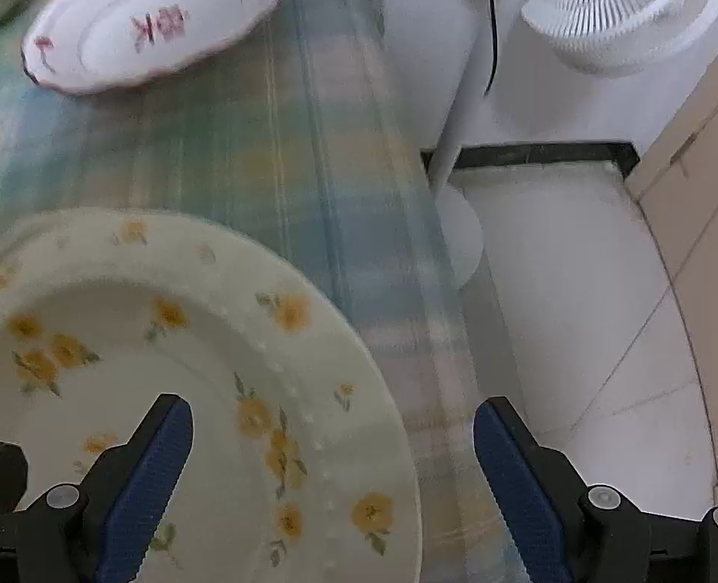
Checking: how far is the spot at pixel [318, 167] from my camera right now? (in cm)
21.3 cm
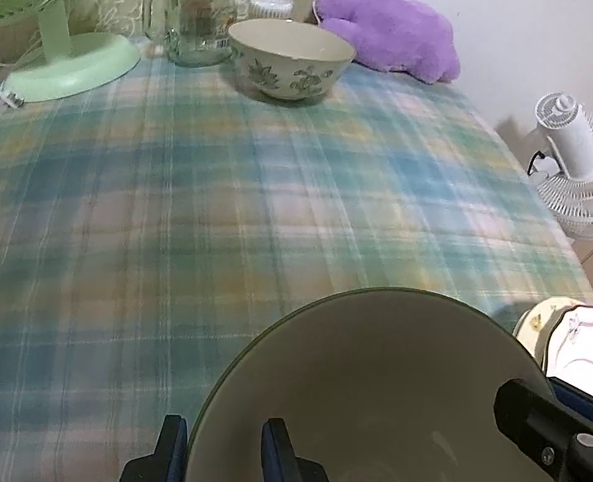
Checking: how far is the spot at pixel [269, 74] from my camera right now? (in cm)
33.1 cm
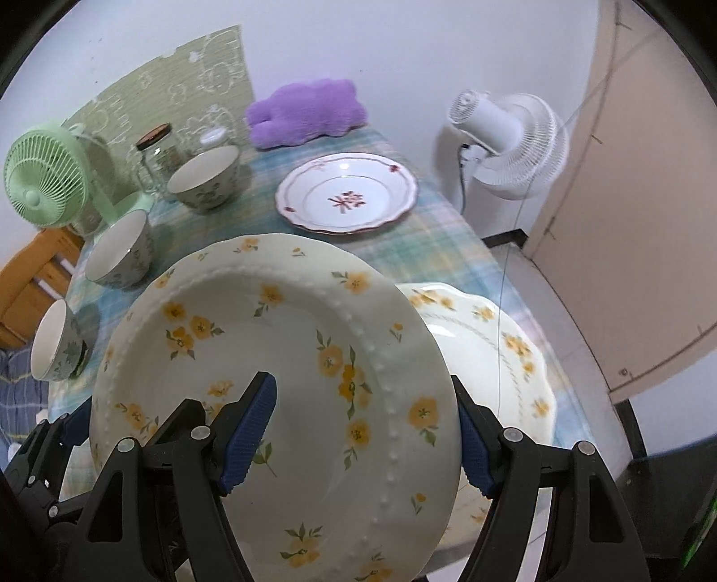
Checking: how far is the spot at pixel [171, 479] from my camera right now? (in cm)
5.9 cm
